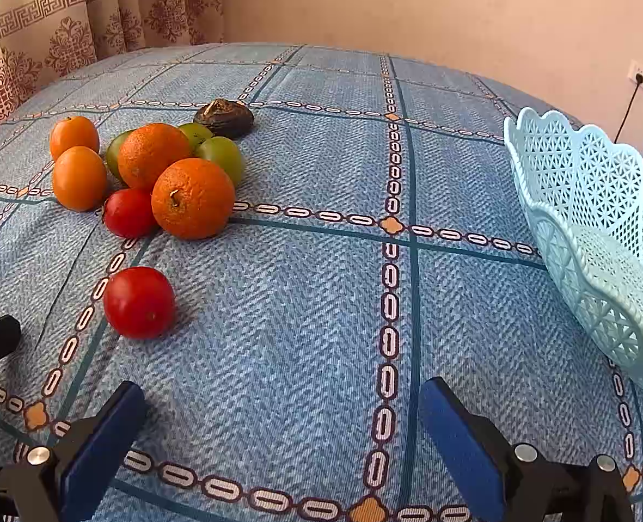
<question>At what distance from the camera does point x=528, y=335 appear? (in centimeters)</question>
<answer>Its depth is about 12.6 centimeters.</answer>
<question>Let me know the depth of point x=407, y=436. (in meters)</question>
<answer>It's roughly 0.100 meters from the lens.</answer>
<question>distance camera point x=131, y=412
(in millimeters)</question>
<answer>Close to 84 millimeters.</answer>
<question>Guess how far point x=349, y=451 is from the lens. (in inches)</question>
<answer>3.8 inches or so.</answer>
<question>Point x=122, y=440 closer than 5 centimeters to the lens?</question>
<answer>no</answer>
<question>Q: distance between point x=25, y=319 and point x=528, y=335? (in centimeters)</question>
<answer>Roughly 23.3 centimeters.</answer>
